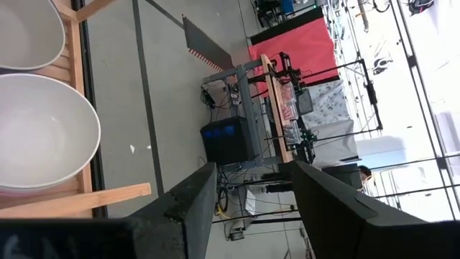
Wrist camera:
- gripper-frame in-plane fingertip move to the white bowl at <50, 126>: left: 28cm, down: 6cm
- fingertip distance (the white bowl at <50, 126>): 37cm
